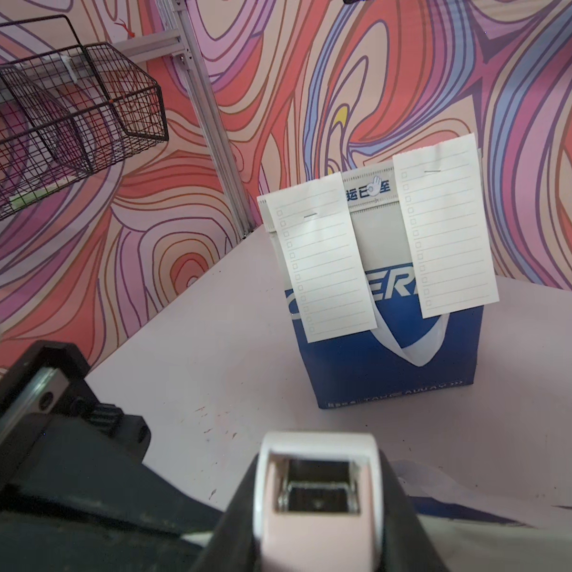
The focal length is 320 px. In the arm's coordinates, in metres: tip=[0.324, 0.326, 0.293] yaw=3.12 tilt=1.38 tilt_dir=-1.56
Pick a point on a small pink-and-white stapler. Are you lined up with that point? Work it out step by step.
Small pink-and-white stapler: at (314, 448)
Spot straight below the gripper: below the image
Offset right in the image ≈ 0.002 m
Offset up in the image ≈ -0.008 m (as if seen from straight overhead; perspective puts the point's pixel above the landing spot)
Image right, in the arm's axes = (cos(yaw), sin(yaw)) = (cos(3.12), sin(3.12)) = (-1.000, 0.022)
Image up, in the arm's axes = (-sin(yaw), cos(yaw)) = (-0.022, -1.000)
Move = offset right · image right + offset up · image up = 0.002 · (-1.000, 0.022) + (-0.008) · (-0.022, -1.000) = (-0.002, 0.008) m
Goal = tip + move = (0.324, 0.326) + (-0.002, 0.008) = (0.322, 0.334) m
Length of the move = √((-0.002)² + 0.008²) = 0.008 m
Lined up (within 0.02 m)? 0.008 < 0.02, so yes
